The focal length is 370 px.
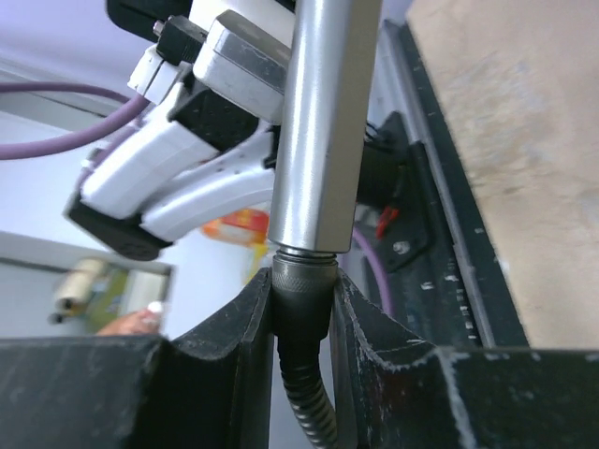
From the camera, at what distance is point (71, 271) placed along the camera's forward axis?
2173mm

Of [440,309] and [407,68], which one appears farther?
[407,68]

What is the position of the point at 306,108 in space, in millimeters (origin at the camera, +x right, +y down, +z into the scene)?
(0, -38, 114)

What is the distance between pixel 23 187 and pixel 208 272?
1.796 metres

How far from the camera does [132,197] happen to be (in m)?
0.395

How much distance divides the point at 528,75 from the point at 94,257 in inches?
94.08

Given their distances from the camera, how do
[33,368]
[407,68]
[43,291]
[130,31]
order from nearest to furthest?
[33,368] < [130,31] < [407,68] < [43,291]

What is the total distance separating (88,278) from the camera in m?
2.029

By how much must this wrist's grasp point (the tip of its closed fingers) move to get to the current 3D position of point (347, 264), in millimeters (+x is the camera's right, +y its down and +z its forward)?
(55, 27, 334)

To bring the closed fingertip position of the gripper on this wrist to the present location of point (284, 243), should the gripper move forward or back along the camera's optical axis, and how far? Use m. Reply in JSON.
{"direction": "back", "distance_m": 0.031}

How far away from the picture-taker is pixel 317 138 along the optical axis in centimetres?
11.4

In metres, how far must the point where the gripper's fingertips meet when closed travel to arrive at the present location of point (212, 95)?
0.188

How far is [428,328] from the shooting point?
1.057 feet

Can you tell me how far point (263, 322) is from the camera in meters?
0.095

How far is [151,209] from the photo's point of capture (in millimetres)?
425

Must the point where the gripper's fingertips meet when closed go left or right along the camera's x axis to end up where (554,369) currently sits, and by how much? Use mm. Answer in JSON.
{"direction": "right", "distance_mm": 23}

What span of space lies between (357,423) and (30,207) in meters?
2.597

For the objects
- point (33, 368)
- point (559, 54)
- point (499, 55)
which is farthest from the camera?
point (499, 55)

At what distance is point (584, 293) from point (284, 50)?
0.216 m

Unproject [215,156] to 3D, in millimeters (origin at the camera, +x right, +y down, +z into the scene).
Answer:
(-84, -68, 340)

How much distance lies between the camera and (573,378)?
0.031 m

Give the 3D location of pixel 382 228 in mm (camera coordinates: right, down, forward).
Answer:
(85, -2, 414)

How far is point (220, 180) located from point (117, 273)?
202.0cm

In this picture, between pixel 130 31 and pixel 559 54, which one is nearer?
pixel 130 31

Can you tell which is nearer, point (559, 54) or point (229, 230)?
point (559, 54)

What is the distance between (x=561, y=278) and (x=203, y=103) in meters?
0.278

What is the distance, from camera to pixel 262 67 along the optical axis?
0.471ft
